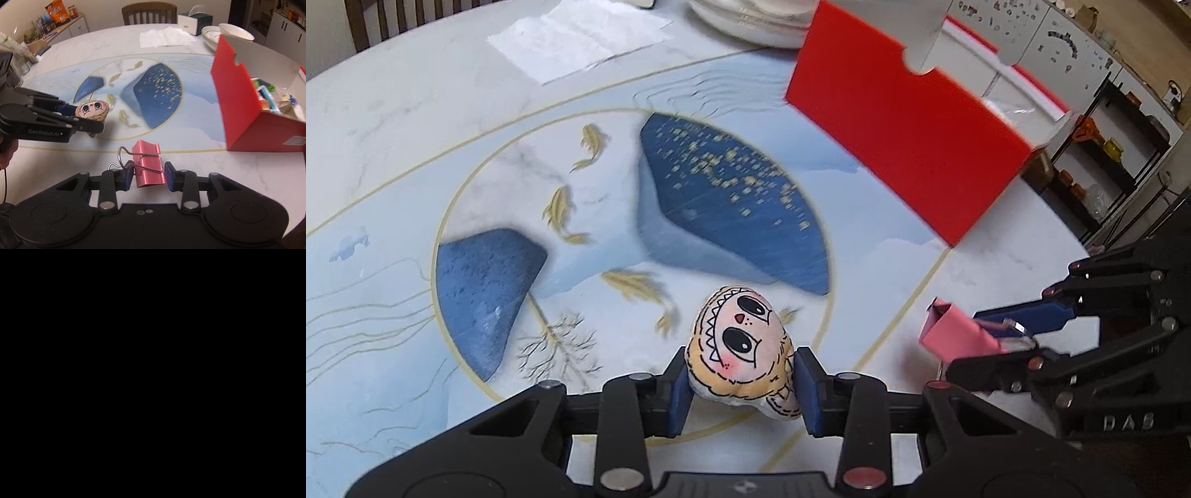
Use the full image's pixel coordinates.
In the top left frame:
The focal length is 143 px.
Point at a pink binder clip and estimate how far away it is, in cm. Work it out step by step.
Pixel: (149, 165)
Edge pixels: (132, 146), (138, 187)
Apparent size = sqrt((138 - 132)**2 + (187 - 146)**2) = 41 px
Real size ~ 4.3 cm
Distance from the camera = focal length * real size / apparent size = 143 * 4.3 / 41 = 15.0 cm
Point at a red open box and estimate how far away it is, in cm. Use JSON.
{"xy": [235, 103], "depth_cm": 18.8}
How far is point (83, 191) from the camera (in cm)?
6.6
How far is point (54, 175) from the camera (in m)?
0.209
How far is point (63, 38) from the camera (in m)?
0.706
